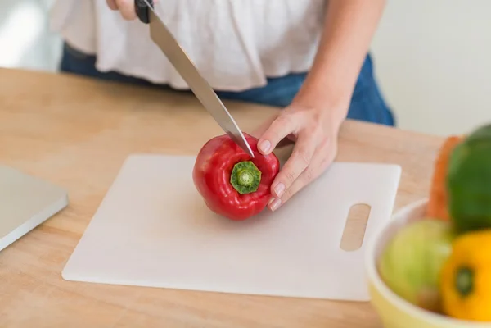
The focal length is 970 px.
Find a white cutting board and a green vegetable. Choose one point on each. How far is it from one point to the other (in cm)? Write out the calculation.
White cutting board: pixel (224, 248), depth ≈ 98.8 cm
Green vegetable: pixel (417, 261), depth ≈ 73.1 cm
Gap in the image plane ≈ 15.1 cm
Depth gap = 98.8 - 73.1 = 25.7 cm
Distance = sqrt(gap in the image plane^2 + depth gap^2) = sqrt(15.1^2 + 25.7^2) = 29.8 cm
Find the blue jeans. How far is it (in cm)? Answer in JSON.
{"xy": [261, 95], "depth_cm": 129.4}
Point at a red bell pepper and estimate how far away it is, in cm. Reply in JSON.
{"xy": [234, 177], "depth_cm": 101.1}
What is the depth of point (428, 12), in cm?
155.9
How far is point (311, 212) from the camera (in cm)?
102.4
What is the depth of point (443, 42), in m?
1.57
